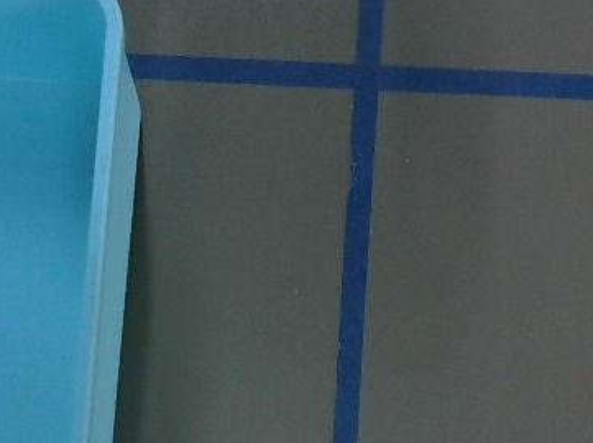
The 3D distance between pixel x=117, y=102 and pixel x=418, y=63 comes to 15.0 cm.
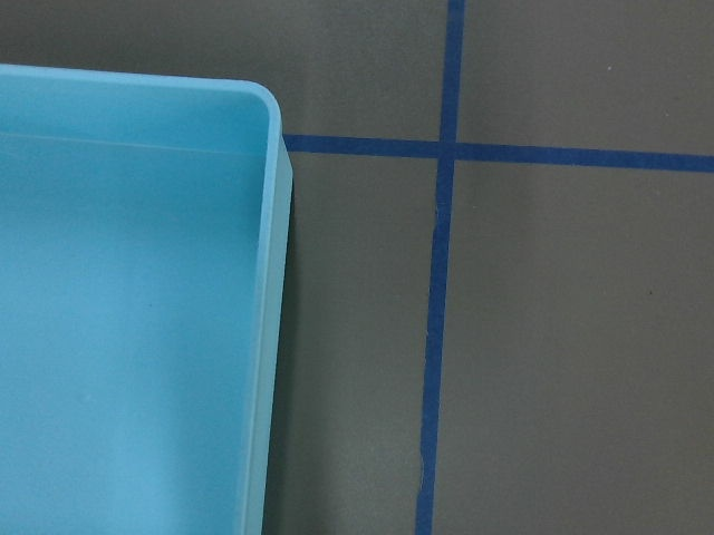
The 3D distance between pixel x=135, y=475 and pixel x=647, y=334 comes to 32.3 cm.
